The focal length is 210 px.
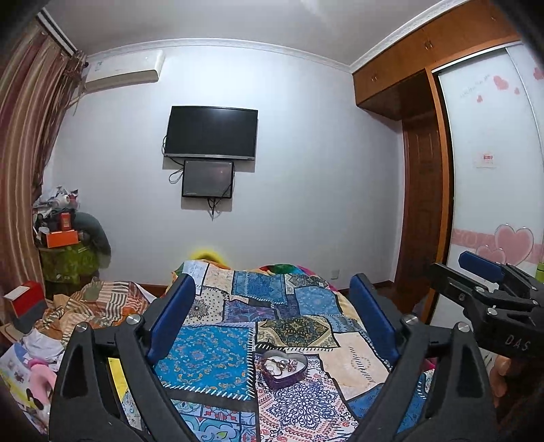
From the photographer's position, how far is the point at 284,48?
1562 mm

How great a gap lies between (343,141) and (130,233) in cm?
208.9

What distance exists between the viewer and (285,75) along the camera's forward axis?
1.644m

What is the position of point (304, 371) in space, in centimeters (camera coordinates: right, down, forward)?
(6.7, 31.7, 34.8)

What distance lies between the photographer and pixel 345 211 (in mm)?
1920

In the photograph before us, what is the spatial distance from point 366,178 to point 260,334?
1911mm

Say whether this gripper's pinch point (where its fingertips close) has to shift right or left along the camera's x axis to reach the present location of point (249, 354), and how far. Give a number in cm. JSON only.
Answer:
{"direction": "left", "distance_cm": 5.4}

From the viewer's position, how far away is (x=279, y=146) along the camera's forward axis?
1.697 metres

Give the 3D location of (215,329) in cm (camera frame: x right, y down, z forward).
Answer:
(-15.6, 29.9, 49.6)

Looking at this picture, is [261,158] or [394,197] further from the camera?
[394,197]

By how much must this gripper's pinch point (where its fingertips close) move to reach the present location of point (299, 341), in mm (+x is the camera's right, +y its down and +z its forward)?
(74, 297, 362)

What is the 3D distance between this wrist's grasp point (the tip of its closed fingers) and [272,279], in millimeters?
919

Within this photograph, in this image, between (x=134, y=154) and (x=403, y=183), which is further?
(x=403, y=183)

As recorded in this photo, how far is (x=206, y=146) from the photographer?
1481 mm

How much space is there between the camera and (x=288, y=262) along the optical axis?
181.7cm

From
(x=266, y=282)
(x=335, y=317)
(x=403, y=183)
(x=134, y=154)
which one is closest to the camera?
(x=335, y=317)

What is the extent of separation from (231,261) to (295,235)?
23.43 inches

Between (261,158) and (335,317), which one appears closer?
(335,317)

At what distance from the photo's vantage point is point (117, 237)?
1.398 m

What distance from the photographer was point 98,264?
1322mm

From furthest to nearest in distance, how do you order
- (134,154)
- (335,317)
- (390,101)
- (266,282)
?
(390,101) > (134,154) > (266,282) > (335,317)

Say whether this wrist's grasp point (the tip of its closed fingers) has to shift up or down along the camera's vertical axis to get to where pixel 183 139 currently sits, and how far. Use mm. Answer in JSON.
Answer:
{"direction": "up", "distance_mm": 647}

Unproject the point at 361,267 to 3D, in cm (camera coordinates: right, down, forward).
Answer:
(95.4, 51.5, 205.2)

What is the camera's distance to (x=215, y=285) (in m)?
0.835

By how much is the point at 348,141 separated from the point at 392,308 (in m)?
2.070

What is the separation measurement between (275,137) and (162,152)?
0.955 metres

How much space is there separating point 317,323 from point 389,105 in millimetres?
2108
